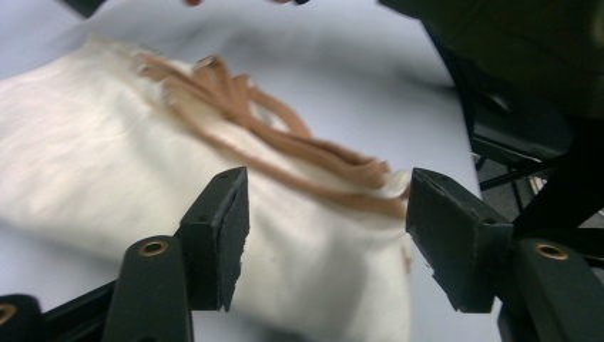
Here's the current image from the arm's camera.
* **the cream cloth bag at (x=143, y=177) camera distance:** 0.131 meters
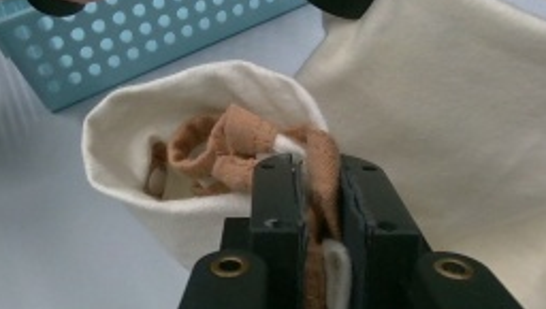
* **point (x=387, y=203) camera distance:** 0.082 meters
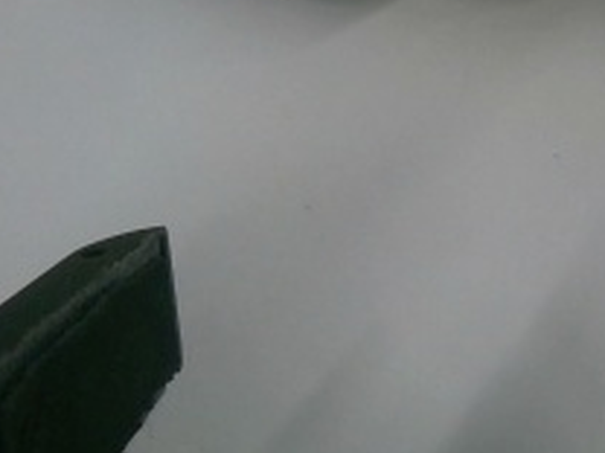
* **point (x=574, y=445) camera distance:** 0.130 meters
